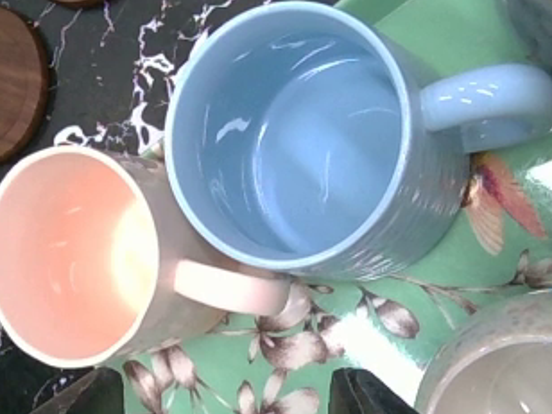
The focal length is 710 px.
<question>Is there more horizontal room between the pink mug at x=101, y=275 and the right edge of the photo than between it and the left edge?</question>
<answer>yes</answer>
<question>In a swap of the pink mug at x=101, y=275 and the blue mug at x=319, y=160, is the blue mug at x=319, y=160's trip across the image toward the right or left?</question>
<answer>left</answer>
<question>Sliding a ruler held flat across the picture from its bottom edge upward, which of the pink mug at x=101, y=275 or the blue mug at x=319, y=160 does the ruler reach first?</question>
<answer>the pink mug</answer>
